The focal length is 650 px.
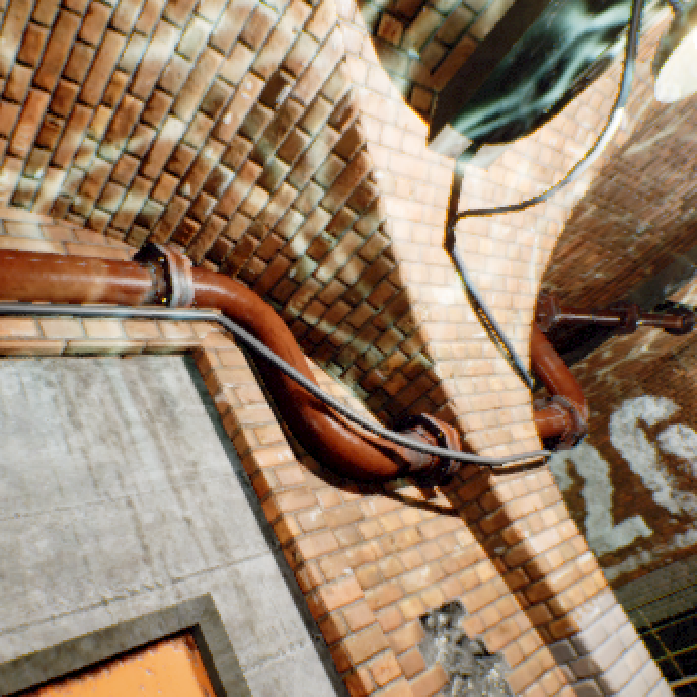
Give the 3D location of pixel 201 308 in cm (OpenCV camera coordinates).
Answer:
(-66, -17, 280)

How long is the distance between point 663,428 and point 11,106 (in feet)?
38.7

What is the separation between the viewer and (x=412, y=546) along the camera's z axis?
297 centimetres

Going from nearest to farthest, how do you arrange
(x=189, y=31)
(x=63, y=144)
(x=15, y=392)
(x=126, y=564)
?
(x=126, y=564), (x=15, y=392), (x=189, y=31), (x=63, y=144)

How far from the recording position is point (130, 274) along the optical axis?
2603 millimetres

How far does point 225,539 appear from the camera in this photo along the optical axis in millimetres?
2218

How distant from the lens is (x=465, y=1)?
8.97 feet

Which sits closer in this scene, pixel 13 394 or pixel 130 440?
pixel 13 394

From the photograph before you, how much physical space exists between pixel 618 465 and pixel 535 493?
9.72 metres

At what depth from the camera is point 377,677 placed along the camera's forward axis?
2.17 metres

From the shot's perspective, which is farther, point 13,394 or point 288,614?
point 288,614

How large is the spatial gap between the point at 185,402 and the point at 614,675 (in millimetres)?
2285

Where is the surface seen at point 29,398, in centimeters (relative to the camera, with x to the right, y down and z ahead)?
(-108, 17, 206)

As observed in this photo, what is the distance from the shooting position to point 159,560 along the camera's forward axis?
2.00 meters

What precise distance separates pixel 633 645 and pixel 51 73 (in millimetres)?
3580

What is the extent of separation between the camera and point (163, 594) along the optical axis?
193 centimetres

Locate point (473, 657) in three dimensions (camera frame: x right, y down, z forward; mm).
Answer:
(519, 1329, 2768)

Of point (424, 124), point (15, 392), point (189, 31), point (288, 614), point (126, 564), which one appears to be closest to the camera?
point (126, 564)

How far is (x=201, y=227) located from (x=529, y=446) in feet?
6.87

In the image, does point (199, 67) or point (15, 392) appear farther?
point (199, 67)

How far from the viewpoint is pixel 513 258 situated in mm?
3891

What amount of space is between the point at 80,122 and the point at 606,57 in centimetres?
278

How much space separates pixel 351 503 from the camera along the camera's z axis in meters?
2.89
